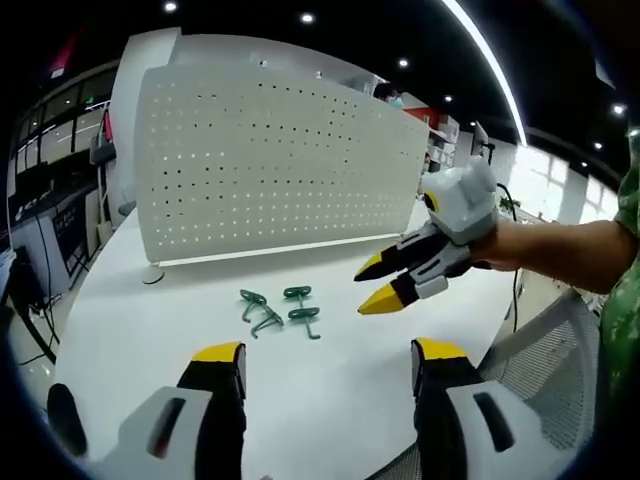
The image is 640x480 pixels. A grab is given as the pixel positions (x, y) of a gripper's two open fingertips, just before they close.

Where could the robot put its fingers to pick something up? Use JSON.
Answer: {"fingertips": [[242, 317], [275, 305]]}

